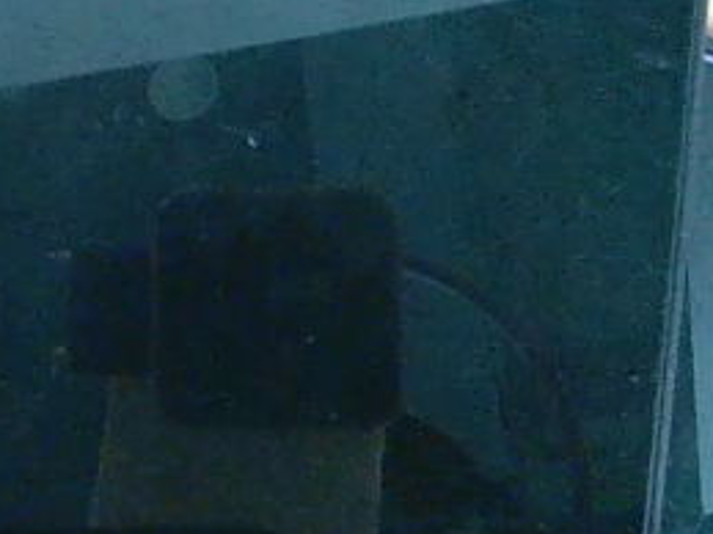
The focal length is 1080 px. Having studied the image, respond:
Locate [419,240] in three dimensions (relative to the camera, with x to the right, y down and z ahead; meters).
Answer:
(0.005, -0.002, 0.092)

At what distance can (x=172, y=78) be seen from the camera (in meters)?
0.090

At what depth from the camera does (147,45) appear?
9.0 centimetres

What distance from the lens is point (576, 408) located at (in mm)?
94

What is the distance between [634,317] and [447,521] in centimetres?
2.3

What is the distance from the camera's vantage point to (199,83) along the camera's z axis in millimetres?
90

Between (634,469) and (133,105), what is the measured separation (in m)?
0.052

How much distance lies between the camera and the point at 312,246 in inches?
3.57

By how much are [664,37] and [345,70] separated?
2.8 cm

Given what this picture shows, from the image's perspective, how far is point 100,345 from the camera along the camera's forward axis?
0.087 meters

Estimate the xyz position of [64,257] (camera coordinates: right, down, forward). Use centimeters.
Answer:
(-2.4, -0.1, 8.8)

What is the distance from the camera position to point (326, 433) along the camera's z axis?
0.295 feet

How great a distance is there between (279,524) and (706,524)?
12.2 centimetres

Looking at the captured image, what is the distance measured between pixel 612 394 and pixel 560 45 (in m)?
0.030

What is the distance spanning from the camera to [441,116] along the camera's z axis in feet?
0.306

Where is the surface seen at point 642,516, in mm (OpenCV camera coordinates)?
(24, 21, 95)

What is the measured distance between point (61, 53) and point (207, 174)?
0.053 feet

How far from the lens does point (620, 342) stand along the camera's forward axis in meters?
0.095
